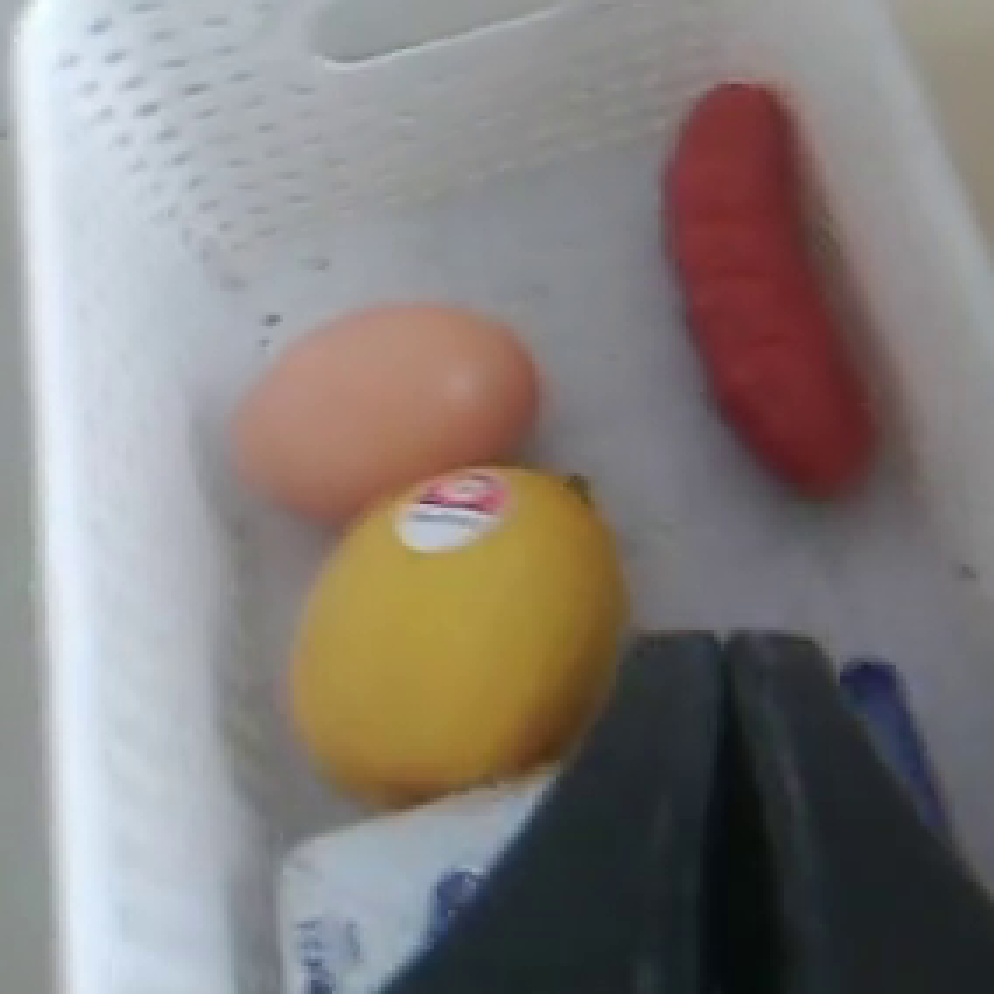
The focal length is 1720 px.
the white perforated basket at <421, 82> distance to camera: 14.1 in.
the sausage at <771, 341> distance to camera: 13.0 in.
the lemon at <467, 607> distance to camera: 11.0 in.
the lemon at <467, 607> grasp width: 2.3 in.
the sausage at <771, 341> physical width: 1.1 in.
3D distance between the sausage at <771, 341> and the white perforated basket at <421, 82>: 3.7 in.
